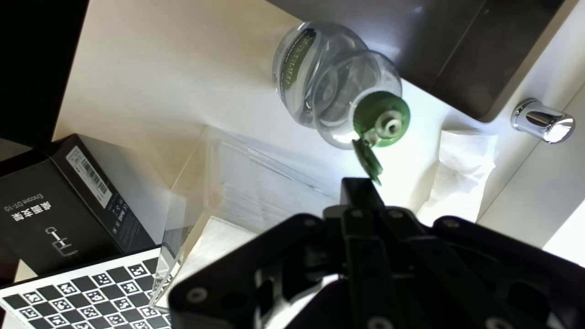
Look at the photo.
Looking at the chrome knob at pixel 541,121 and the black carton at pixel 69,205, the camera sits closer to the black carton.
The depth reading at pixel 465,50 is 575 mm.
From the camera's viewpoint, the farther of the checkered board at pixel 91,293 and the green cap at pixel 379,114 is the checkered board.
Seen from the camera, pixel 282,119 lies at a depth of 397 mm.
